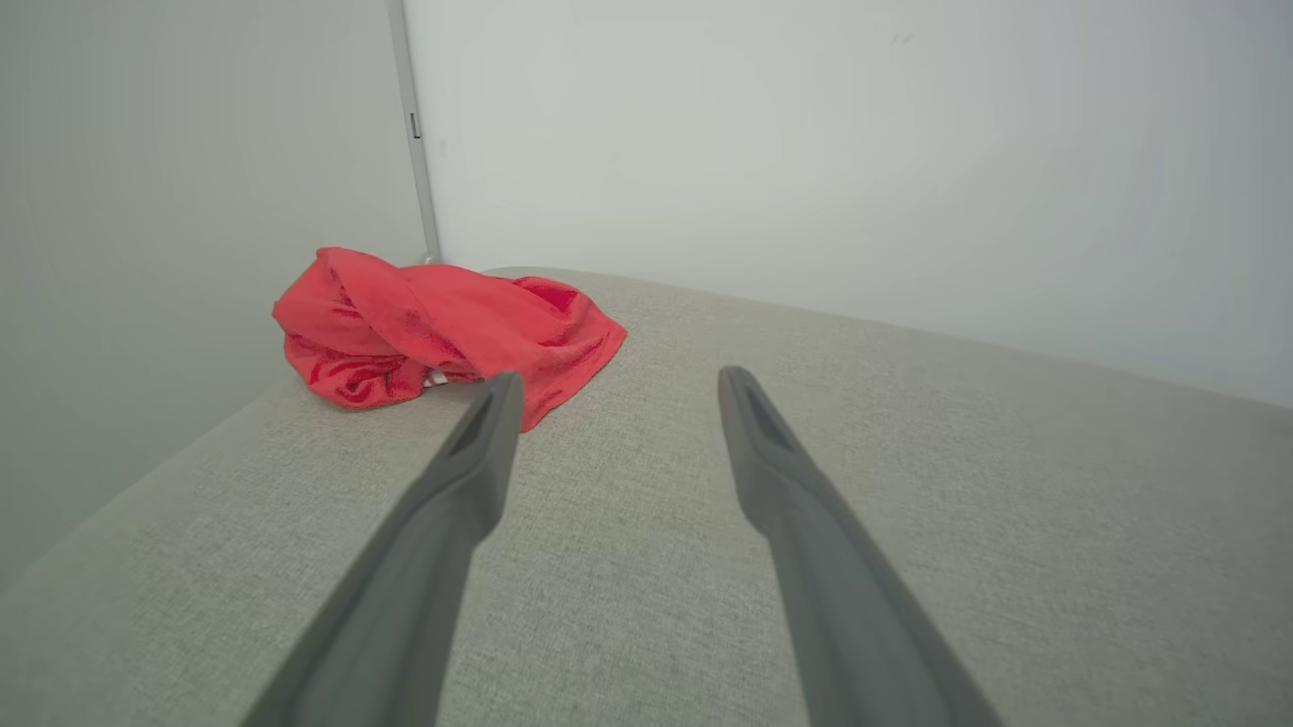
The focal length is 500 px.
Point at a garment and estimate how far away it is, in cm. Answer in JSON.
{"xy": [397, 329], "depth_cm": 30.1}
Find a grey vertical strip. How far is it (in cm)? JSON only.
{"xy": [415, 124], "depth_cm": 76.6}
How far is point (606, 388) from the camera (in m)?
0.342
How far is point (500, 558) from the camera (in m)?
0.229
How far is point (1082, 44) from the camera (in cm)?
48.5
